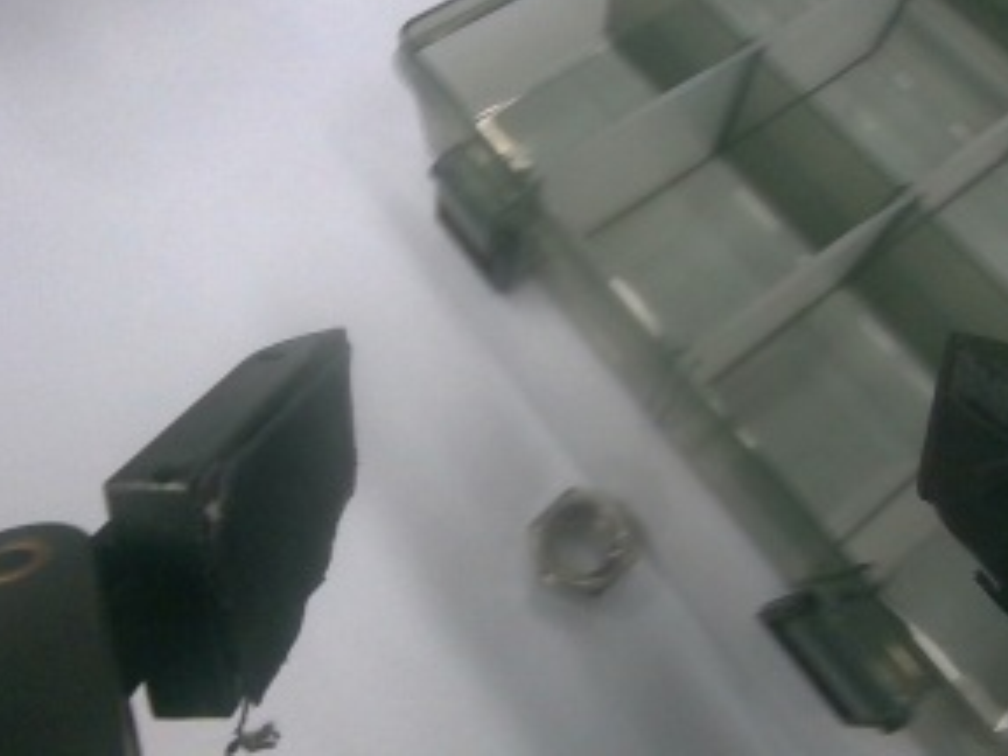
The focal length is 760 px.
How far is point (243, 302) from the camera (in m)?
0.187
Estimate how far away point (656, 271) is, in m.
0.193
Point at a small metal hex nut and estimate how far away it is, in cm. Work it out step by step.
Pixel: (586, 544)
Edges: (541, 583), (620, 504)
Size in pixels = √((620 - 541)² + (583 - 504)²) = 112 px
Physical size ≈ 2.5 cm
Distance from the camera = focal length × physical size / size in pixels = 760 × 2.5 / 112 = 17.0 cm
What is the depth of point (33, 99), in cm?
20.7
